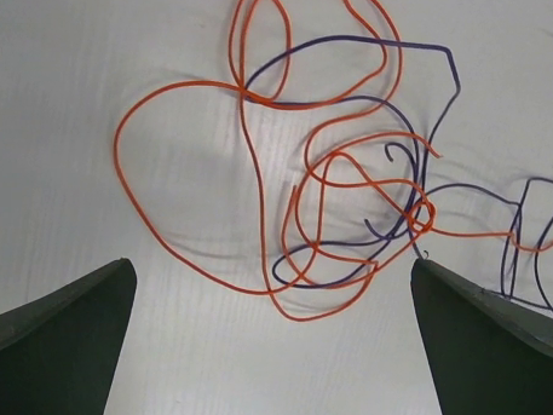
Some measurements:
[request] Quick one: the spot at pixel (405,414) or the spot at pixel (245,96), which is farther out from the camera? Answer in JSON.
[reply] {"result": "spot at pixel (405,414)"}
[request] What's the distance to the spot at pixel (482,105) from the camera position, in cm? Answer in JSON.
[reply] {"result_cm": 27.5}
[request] How much distance separates the camera from the spot at pixel (507,288), in cm? Answer in JSON.
[reply] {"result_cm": 31.4}
[request] farther from camera: the spot at pixel (55,126) than the spot at pixel (384,159)? Answer in JSON.
[reply] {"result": false}
[request] Can you tell if the spot at pixel (214,288) is more than 20 cm away from the camera? Answer in JSON.
[reply] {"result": true}
[request] Checking: how far is the spot at pixel (245,96) from the spot at pixel (214,288), in cm? Answer in JSON.
[reply] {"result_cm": 10.0}
